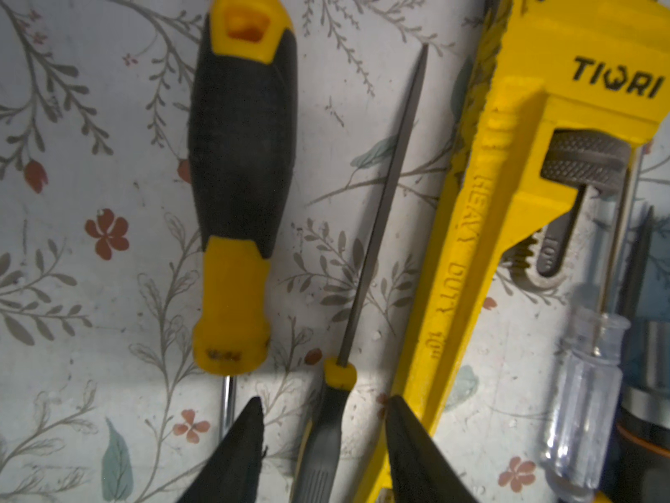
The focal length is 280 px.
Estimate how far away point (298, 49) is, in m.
0.10
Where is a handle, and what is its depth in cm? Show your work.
Pixel: (241, 128)
Edges: (192, 186), (288, 188)
Size in pixels = √((288 - 192)² + (188 - 186)²) = 96 px
Physical size ≈ 2.8 cm
Distance from the camera = focal length × physical size / size in pixels = 280 × 2.8 / 96 = 8.2 cm
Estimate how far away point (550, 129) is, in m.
0.09
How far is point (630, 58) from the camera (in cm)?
8.6
